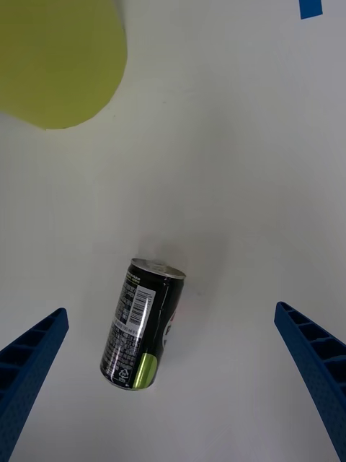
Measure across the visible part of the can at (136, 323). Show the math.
Actual span ~ 4.7 cm
Endpoints: (114, 317), (167, 333)
Span in pixels = sqrt((167 - 114)**2 + (333 - 317)**2) = 55 px
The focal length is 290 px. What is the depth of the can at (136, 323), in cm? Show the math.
Distance from the camera = focal length * actual span / span in pixels = 290 * 4.7 / 55 = 24.8 cm
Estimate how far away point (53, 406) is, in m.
0.30
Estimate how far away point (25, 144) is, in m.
0.32
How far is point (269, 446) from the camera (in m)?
0.26
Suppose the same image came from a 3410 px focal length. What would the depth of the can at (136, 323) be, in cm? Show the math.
Distance from the camera = focal length * actual span / span in pixels = 3410 * 4.7 / 55 = 291.4 cm
